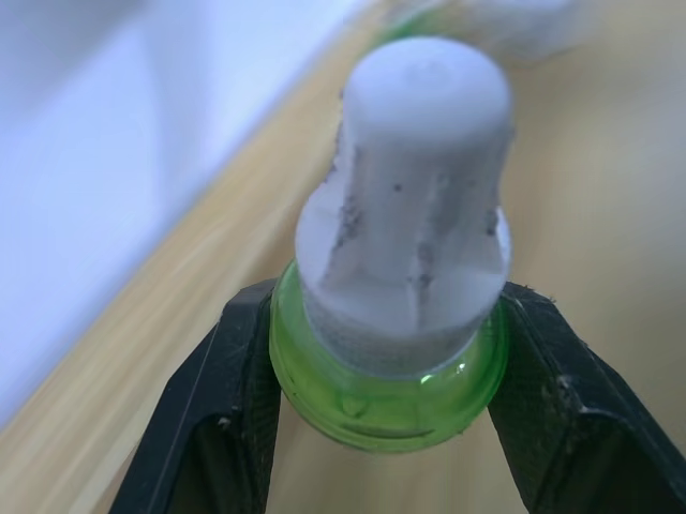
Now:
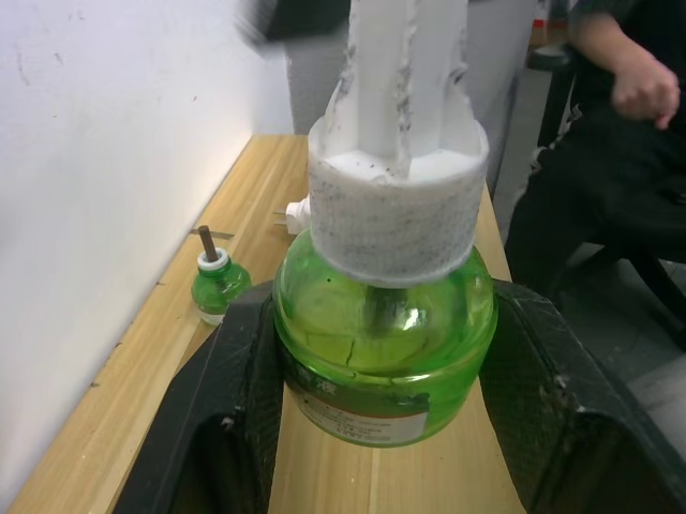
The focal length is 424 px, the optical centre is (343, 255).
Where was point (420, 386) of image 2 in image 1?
moved
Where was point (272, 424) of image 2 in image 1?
on the gripper
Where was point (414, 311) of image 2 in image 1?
moved
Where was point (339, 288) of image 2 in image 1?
moved
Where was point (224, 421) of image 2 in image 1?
on the gripper
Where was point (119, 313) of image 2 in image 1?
[281, 73]
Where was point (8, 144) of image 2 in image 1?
out of view
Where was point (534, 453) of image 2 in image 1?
on the gripper
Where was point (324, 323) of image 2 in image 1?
moved
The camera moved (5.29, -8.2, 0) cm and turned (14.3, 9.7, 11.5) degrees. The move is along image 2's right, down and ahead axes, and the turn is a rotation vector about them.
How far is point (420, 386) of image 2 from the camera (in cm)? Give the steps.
Match in image 1: it moved, so can't triangulate
Estimated depth ≈ 6.7 cm
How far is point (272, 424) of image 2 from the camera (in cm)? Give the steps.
Match in image 1: it moves with the camera, so can't triangulate
Estimated depth ≈ 7.2 cm
